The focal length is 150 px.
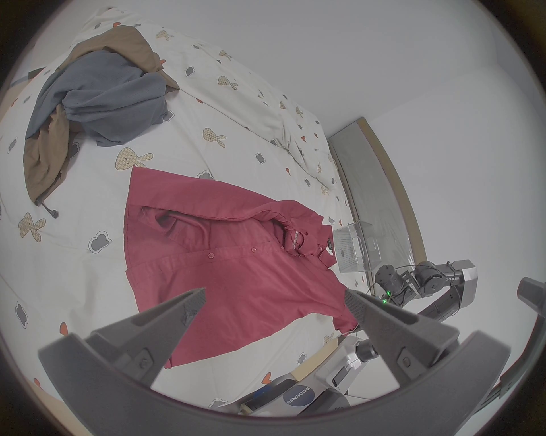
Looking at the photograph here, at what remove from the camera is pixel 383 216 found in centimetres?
87.2

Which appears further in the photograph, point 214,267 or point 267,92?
point 267,92

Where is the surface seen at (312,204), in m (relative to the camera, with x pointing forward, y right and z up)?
(0.651, 0.179, 0.066)

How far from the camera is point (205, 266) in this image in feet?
0.875

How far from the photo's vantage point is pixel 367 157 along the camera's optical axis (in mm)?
1002

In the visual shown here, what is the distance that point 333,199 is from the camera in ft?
2.750

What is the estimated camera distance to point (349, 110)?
0.996m

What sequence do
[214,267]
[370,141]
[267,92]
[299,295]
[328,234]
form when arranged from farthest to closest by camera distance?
[370,141] > [267,92] > [328,234] > [299,295] > [214,267]

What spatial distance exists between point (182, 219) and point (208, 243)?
6.9 cm

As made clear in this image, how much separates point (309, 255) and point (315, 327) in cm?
25.3

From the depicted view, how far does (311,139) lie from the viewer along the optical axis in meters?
0.828

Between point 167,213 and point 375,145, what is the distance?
1.417m

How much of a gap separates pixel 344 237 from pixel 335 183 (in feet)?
1.122

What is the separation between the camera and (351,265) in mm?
599

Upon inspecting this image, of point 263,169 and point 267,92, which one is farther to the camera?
point 267,92

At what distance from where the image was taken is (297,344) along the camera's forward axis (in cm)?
34.9

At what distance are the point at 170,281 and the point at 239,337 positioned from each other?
17.9 cm

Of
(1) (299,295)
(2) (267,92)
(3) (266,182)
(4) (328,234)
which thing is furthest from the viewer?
(2) (267,92)

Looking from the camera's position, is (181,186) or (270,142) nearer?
(181,186)

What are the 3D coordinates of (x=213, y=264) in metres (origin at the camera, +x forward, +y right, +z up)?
(0.281, -0.119, -0.093)

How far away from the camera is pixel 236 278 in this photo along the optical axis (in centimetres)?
30.4

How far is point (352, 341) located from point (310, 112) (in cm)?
145.4

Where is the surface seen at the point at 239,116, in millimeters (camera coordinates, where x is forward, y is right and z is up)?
(489, -125, 393)
